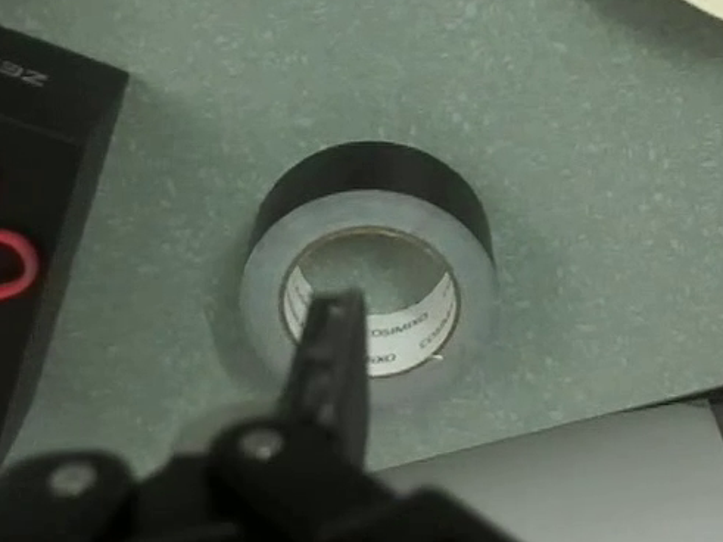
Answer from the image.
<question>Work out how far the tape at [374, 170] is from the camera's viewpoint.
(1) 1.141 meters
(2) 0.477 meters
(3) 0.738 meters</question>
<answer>2</answer>
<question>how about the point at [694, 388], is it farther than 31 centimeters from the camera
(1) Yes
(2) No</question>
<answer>1</answer>
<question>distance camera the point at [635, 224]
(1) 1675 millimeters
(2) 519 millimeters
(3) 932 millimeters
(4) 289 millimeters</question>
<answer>2</answer>
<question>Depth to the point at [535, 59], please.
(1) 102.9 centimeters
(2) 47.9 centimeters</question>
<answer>2</answer>
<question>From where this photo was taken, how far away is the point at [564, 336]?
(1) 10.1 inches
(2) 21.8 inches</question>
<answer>2</answer>
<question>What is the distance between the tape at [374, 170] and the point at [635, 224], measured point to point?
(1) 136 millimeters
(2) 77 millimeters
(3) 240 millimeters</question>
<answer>1</answer>
